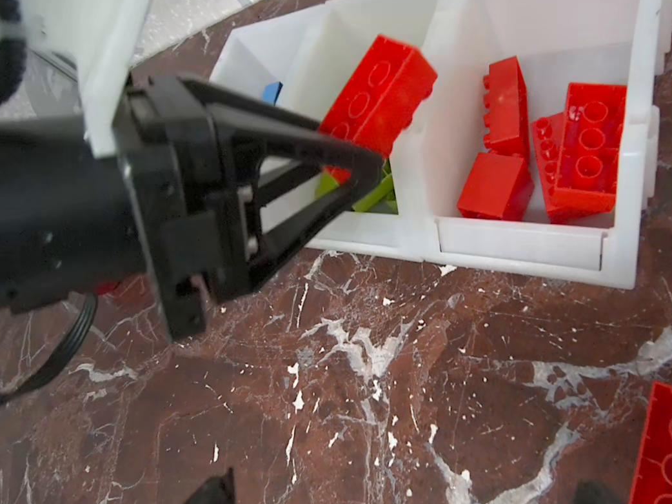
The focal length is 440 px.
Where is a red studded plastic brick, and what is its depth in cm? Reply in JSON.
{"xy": [389, 86], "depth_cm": 19.7}
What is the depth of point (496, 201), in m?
0.261
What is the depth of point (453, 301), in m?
0.290
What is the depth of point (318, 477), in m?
0.288
